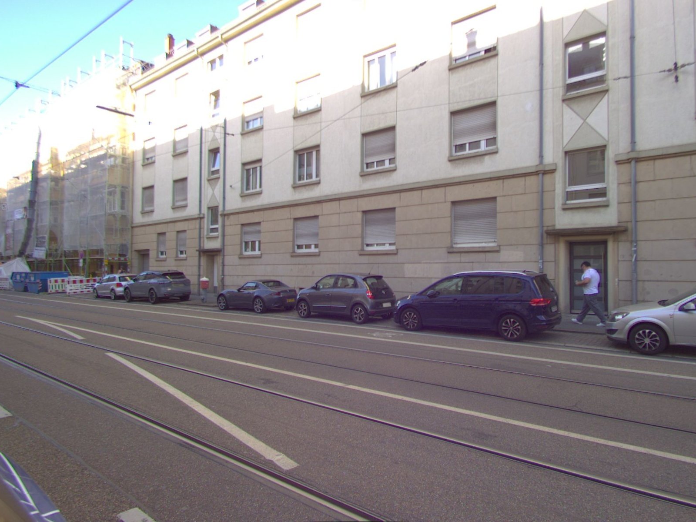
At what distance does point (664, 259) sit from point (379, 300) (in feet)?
26.0

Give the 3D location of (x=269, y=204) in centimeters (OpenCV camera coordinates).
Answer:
(-395, -278, 2206)

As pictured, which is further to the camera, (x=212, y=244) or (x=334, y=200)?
(x=212, y=244)

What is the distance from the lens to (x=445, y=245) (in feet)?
51.5

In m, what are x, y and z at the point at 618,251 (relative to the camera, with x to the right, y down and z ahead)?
(7.74, -0.28, 12.21)

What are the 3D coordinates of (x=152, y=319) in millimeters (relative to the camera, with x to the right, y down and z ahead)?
(-6286, 1825, 14113)

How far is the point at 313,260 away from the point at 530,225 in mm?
9696

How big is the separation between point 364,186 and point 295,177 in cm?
444

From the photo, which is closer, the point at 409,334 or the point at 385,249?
the point at 409,334

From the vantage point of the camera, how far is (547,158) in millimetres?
13491

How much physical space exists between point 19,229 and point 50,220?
4.86 metres

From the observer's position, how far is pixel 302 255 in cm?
2026

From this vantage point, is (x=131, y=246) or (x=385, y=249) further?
(x=131, y=246)

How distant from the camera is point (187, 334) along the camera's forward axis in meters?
10.6

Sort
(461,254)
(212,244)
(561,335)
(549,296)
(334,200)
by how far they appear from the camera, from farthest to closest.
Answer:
1. (212,244)
2. (334,200)
3. (461,254)
4. (561,335)
5. (549,296)

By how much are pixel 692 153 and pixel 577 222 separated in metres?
3.21

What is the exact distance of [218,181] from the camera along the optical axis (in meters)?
25.1

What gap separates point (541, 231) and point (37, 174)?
4285 cm

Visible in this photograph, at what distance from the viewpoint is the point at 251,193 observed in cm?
2321

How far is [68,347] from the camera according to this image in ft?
27.8

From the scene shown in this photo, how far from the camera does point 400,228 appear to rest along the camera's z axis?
17.0 meters

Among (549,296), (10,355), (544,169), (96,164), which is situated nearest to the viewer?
(10,355)

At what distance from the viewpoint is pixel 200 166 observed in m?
26.1
